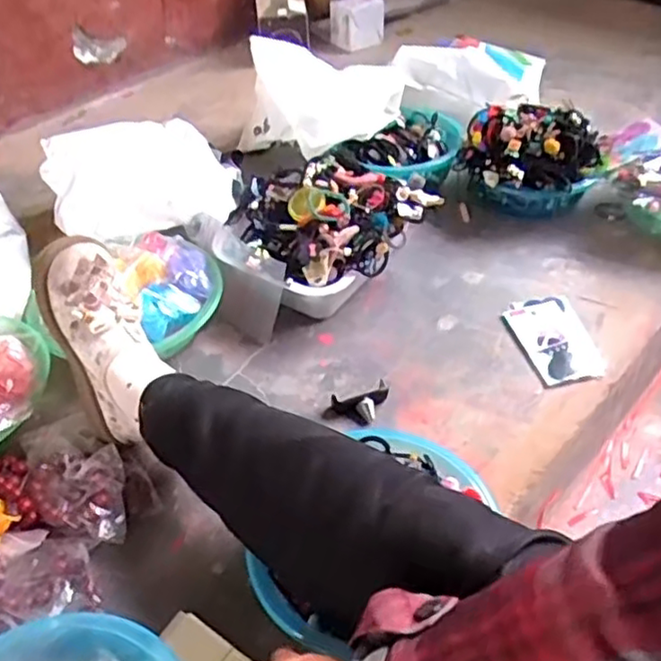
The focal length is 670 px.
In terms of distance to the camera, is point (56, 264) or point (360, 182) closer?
point (56, 264)

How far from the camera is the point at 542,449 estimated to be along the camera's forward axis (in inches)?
29.51

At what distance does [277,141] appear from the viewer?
3.993 ft

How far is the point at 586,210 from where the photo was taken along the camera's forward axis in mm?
1032

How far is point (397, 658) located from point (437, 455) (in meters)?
0.297

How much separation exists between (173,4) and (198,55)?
12.0cm

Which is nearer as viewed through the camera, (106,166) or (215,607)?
(215,607)

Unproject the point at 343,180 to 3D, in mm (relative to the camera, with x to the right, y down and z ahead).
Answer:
(18, -207, 934)

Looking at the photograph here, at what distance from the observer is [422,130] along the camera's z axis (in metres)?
1.139

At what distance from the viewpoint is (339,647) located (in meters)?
0.532

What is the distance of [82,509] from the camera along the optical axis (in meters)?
0.668

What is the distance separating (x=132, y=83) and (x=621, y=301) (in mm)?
1145

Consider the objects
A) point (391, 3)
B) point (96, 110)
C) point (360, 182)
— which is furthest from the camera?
point (391, 3)

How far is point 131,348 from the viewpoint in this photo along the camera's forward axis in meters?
0.686

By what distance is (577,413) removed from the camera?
79.0 centimetres

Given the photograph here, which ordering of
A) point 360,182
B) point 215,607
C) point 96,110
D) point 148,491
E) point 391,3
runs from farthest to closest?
point 391,3 → point 96,110 → point 360,182 → point 148,491 → point 215,607

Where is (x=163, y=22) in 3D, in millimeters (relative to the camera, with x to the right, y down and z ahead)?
(-383, -710, 1553)

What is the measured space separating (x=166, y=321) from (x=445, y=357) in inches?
13.84

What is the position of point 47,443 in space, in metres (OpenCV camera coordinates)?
(-0.309, 0.123, 0.736)

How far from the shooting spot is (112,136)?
1.092 meters

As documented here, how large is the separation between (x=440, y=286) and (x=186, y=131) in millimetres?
521

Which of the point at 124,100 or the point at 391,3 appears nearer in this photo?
the point at 124,100

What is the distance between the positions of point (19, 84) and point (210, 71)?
1.449 feet
